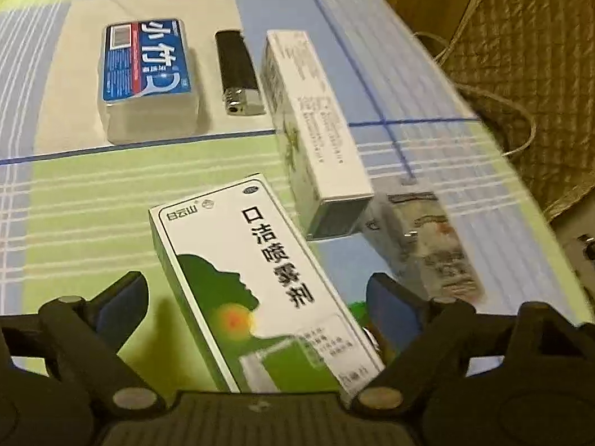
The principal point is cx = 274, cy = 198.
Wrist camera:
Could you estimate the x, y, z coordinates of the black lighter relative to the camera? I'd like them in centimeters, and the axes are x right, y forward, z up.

-1.3, 26.9, 6.4

